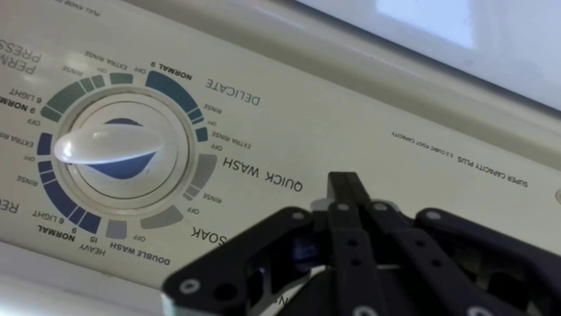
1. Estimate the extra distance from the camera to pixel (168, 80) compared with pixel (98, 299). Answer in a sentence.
Pixel (168, 80) is farther by 2.5 cm.
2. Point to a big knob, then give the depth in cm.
(125, 149), 14.7 cm
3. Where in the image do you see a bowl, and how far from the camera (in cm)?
I can't see the bowl here.
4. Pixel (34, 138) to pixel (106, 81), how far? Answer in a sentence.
It comes to 4.7 cm.
